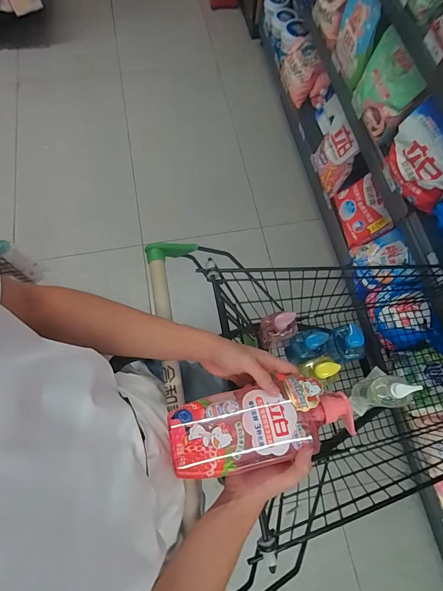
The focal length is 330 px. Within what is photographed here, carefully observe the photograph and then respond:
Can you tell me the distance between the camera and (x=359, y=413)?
3.147 ft

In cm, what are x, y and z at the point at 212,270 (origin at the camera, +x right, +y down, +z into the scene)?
(-1.7, -4.6, 60.3)

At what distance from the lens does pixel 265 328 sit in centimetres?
89.0

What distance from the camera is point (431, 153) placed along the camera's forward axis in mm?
1071

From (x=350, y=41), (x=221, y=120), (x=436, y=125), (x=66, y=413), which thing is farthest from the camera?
(x=221, y=120)

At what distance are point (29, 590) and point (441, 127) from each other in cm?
135.9

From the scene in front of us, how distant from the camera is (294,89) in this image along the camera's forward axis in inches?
71.98

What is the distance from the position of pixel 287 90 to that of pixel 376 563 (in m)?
2.365

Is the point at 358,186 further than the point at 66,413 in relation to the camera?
Yes

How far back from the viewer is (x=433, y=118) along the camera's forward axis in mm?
1039

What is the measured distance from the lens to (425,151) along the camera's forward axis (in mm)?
1065

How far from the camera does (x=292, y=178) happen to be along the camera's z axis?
1.896m

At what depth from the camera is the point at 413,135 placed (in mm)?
1107

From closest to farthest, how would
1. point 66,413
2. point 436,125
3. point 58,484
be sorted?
point 58,484 < point 66,413 < point 436,125

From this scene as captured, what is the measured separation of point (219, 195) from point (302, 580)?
5.741 ft

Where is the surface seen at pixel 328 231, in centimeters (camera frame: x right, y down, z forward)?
(56.5, -33.9, 172.7)

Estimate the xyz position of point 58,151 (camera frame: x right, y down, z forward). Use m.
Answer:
(-0.894, -0.790, 1.789)

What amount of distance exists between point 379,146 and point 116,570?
1.480 metres

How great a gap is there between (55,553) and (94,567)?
0.038m

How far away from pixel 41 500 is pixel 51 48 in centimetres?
244.9

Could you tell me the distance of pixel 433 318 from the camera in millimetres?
1077

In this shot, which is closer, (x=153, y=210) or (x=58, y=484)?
(x=58, y=484)

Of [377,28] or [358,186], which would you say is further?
[358,186]
